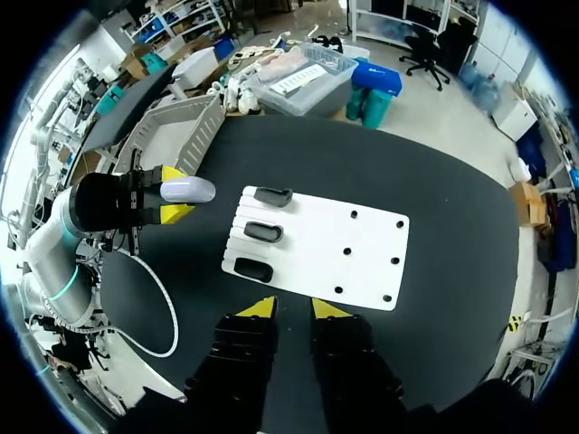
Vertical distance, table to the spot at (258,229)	0.036 m.
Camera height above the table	0.304 m.
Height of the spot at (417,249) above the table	0.000 m.
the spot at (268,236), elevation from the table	0.038 m.
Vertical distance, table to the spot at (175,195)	0.183 m.
